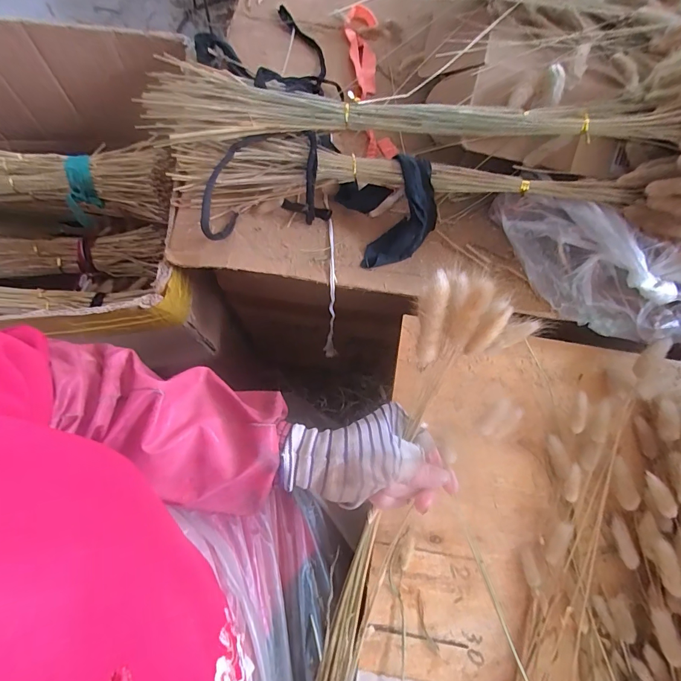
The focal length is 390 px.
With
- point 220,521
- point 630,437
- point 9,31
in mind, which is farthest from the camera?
point 9,31

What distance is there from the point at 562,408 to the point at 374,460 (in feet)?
0.74

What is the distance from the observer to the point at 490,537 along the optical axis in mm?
360

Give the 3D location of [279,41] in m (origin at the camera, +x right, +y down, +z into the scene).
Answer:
(-0.077, -0.380, 0.494)

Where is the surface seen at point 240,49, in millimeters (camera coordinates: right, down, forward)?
(-126, -366, 490)

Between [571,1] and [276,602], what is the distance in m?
0.61

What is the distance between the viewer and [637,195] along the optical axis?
33.3 cm

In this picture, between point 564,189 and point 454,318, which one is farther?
point 564,189

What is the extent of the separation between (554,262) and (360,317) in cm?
26.3

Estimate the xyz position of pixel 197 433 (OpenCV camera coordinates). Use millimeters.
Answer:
(-107, 69, 290)

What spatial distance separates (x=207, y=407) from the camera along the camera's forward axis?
0.31 meters

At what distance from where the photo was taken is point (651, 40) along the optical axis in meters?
0.36

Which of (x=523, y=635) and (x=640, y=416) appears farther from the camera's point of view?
(x=640, y=416)

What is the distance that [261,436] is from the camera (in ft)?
0.94

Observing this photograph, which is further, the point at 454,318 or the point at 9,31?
the point at 9,31

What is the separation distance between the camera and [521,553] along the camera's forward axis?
0.35 metres

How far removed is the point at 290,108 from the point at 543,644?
50.1 centimetres

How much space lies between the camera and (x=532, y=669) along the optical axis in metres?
0.31

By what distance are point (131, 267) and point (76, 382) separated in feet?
1.31

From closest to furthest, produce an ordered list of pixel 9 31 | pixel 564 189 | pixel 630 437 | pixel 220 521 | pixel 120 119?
pixel 220 521 → pixel 564 189 → pixel 630 437 → pixel 9 31 → pixel 120 119

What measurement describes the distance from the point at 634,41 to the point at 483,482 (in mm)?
442

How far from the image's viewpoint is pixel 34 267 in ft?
1.98

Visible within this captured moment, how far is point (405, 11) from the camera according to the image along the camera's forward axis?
493 mm
